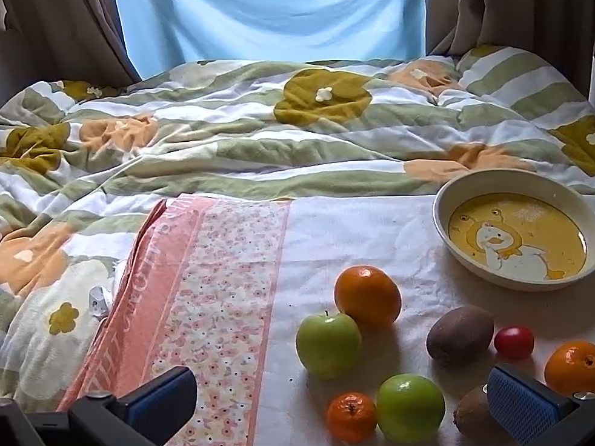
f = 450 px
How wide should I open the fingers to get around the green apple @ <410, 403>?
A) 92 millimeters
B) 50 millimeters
B

